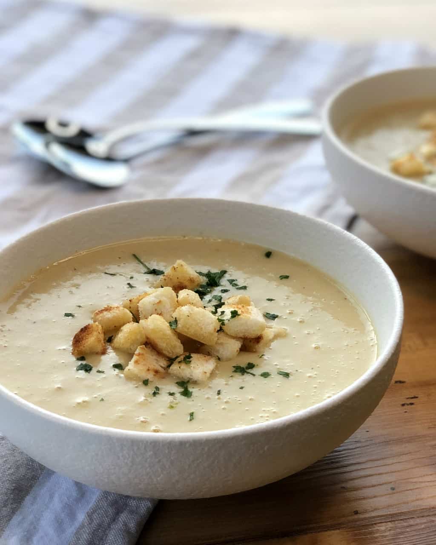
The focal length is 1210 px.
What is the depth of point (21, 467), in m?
0.479
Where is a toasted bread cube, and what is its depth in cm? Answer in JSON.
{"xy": [196, 323], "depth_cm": 47.7}
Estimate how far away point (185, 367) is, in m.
0.467
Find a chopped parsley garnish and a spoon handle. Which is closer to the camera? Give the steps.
Chopped parsley garnish: at (147, 267), depth ~ 53.8 cm
Spoon handle: at (220, 123), depth ~ 73.3 cm
Depths: 53.8 < 73.3
Answer: chopped parsley garnish
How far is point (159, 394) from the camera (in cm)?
46.2
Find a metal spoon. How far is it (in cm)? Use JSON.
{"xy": [116, 171], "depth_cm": 68.4}
